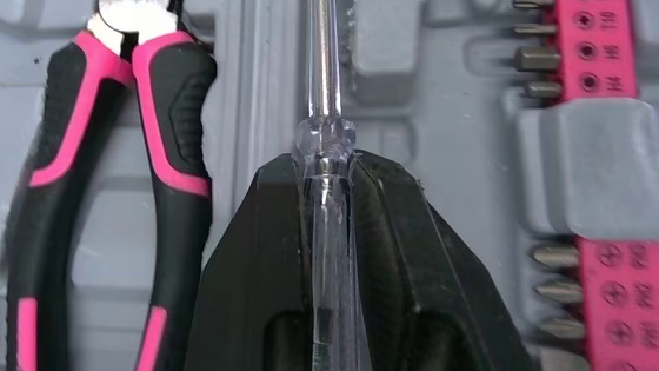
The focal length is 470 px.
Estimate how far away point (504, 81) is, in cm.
11.9
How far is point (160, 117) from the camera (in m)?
0.118
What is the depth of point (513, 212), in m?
0.113
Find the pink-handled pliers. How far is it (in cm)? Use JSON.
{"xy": [134, 38], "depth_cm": 13.0}
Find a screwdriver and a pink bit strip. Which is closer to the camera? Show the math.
Screwdriver: pixel (325, 138), depth ≈ 9.9 cm
Pink bit strip: pixel (102, 64), depth ≈ 12.4 cm
Compare the depths: 9.9 < 12.4
Closer to the camera: screwdriver
